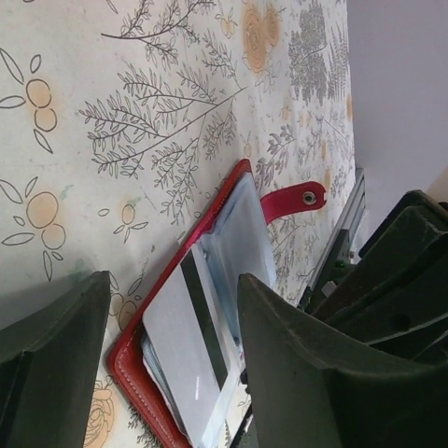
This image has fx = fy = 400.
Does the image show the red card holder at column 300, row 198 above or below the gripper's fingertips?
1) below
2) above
2

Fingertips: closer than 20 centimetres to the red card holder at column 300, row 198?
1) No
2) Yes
2

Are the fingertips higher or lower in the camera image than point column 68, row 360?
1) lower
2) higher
2

